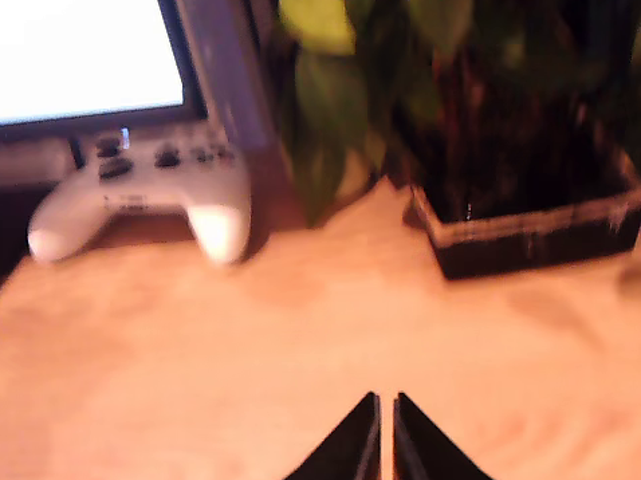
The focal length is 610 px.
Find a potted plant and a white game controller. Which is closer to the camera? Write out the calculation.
Potted plant: pixel (503, 71), depth: about 33.9 cm
White game controller: pixel (189, 173), depth: about 42.2 cm
Comparison: 33.9 < 42.2
Closer to the camera: potted plant
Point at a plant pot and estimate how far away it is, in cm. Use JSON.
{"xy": [596, 227], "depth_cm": 34.5}
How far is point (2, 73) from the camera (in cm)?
31.7
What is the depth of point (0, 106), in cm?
32.9
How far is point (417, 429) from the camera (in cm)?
11.0
